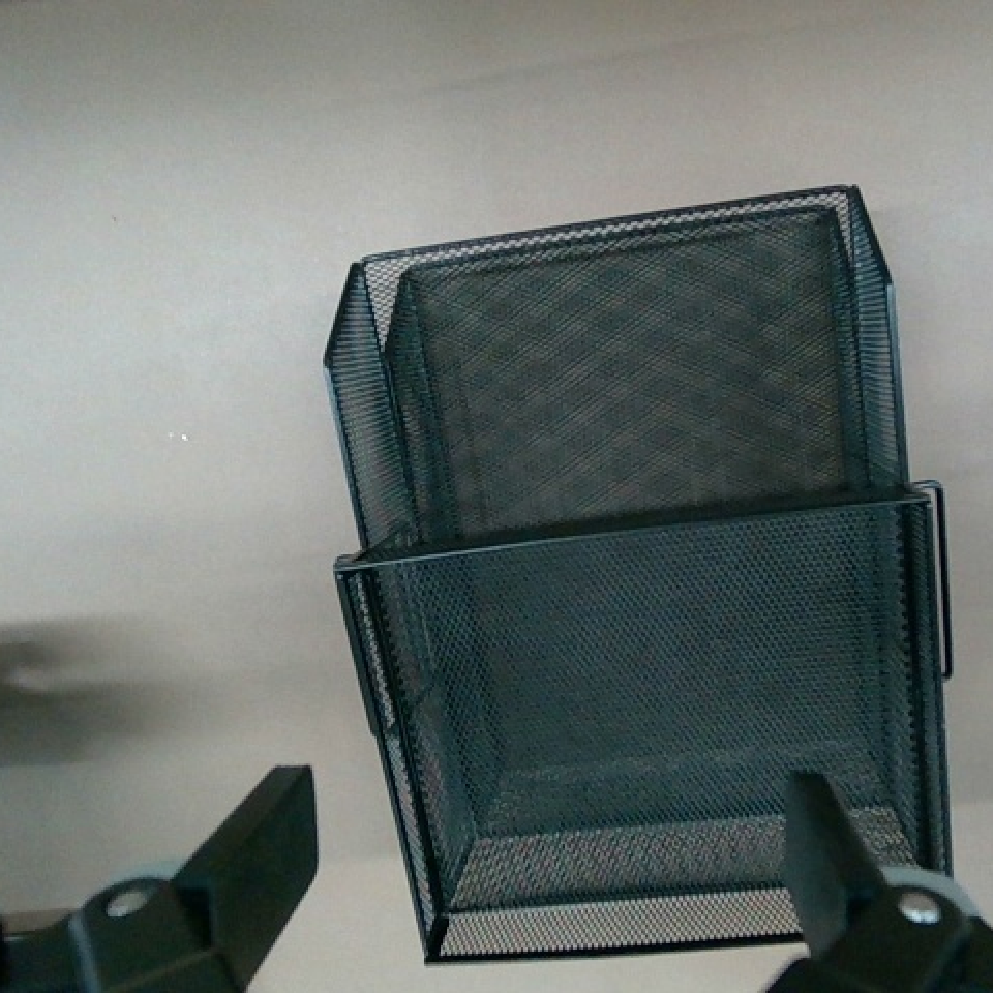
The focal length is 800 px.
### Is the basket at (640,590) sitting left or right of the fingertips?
right

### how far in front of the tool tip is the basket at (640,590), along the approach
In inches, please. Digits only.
12.2

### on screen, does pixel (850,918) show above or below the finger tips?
below

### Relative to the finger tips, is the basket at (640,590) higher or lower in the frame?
higher

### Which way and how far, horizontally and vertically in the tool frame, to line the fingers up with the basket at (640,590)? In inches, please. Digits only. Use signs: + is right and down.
[1.2, 1.2]

